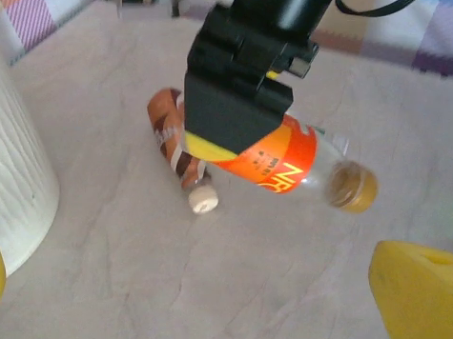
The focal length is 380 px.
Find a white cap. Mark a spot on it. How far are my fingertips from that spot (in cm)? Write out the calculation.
Where the fingertips would meet: at (186, 261), depth ≈ 9.3 cm
White cap: at (202, 197), depth ≈ 41.9 cm
Ahead = object depth − fingertip depth = 41.9 − 9.3 = 32.6 cm
Right of the fingertips ≈ 2.1 cm
Down from the fingertips ≈ 5.1 cm
Distance = √(ahead² + right² + down²) = √(32.6² + 2.1² + 5.1²) = 33.1 cm
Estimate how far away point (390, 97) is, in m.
0.536
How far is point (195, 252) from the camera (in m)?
0.404
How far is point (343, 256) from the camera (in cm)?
38.6
